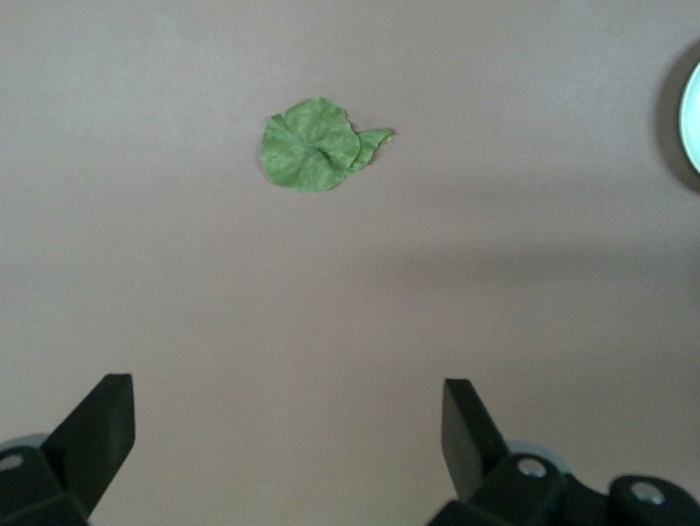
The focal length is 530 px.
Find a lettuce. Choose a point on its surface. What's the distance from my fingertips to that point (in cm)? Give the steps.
Where the fingertips would meet: at (289, 405), depth ~ 16.4 cm
Lettuce: at (316, 147), depth ~ 60.2 cm
Ahead = object depth - fingertip depth = 60.2 - 16.4 = 43.8 cm
Right of the fingertips ~ 0.3 cm
Down from the fingertips ~ -13.0 cm
Total distance = sqrt(ahead**2 + right**2 + down**2) = sqrt(43.8**2 + 0.3**2 + (-13.0)**2) = 45.7 cm
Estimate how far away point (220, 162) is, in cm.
61.7
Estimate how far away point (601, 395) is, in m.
0.641
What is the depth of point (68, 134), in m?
0.618
